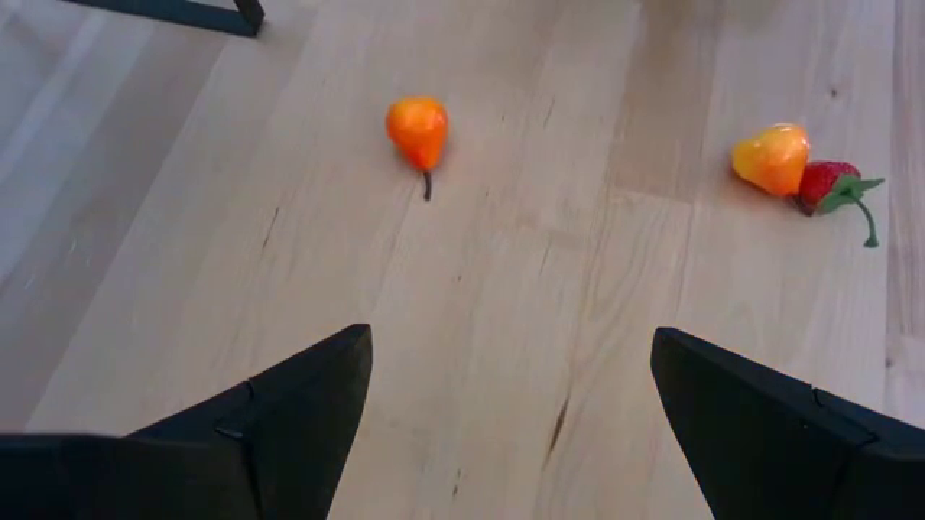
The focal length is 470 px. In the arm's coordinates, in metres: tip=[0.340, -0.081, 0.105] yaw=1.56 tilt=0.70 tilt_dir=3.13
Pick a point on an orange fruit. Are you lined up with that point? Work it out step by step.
Orange fruit: pixel (416, 132)
Where the gripper would land if lowered vertically: (490, 390)
Gap right in the image ≈ -0.034 m
Gap up in the image ≈ 0.121 m
Image right, in the arm's axes = (cos(yaw), sin(yaw)) = (cos(1.56), sin(1.56)) = (0.011, 1.000)
Image up, in the arm's axes = (-sin(yaw), cos(yaw)) = (-1.000, 0.011)
Move = gap right × image right + gap up × image up = -0.034 × (0.011, 1.000) + 0.121 × (-1.000, 0.011) = (-0.121, -0.033) m
New position = tip + move = (0.340, -0.081) + (-0.121, -0.033) = (0.219, -0.114) m
Distance to move = √((-0.121)² + (-0.033)²) = 0.125 m
Lined up (within 0.02 m)? 0.125 ≥ 0.02, so no
